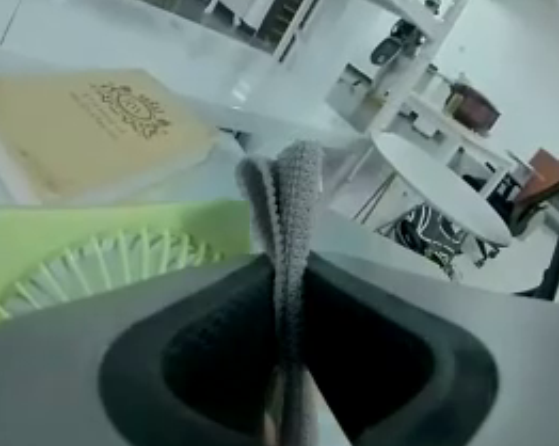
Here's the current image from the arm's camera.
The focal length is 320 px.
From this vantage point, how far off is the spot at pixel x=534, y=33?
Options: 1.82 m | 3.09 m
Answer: 3.09 m
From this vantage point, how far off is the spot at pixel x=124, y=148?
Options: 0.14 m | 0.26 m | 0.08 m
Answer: 0.26 m
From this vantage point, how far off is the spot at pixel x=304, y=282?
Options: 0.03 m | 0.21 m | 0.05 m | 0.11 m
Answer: 0.11 m
